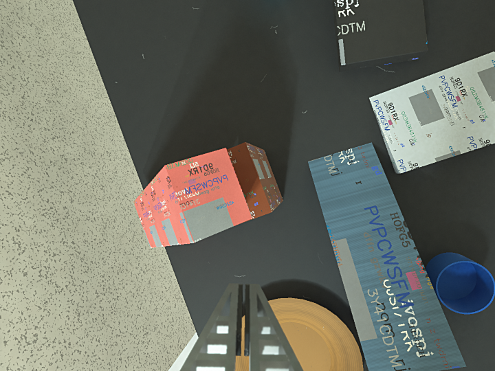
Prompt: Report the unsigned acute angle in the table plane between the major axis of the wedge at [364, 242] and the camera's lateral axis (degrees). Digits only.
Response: 73

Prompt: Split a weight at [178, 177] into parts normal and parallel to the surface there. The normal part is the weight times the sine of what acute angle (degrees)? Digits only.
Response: 51

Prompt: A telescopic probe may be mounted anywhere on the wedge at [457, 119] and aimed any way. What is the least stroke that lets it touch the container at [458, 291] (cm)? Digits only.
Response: 9.0

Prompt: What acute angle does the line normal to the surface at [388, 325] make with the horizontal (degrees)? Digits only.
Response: 60

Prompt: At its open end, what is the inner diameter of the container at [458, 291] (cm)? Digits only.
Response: 4.6

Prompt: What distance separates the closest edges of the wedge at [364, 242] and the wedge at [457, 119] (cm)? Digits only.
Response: 1.2

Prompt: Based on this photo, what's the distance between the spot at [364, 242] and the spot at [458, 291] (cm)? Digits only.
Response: 12.1

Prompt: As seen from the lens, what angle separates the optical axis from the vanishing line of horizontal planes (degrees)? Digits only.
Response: 79

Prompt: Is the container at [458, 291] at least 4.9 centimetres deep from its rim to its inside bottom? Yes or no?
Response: no

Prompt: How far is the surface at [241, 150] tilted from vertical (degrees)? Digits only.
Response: 90

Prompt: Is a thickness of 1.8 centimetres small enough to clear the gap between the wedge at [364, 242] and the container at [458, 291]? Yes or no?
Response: no

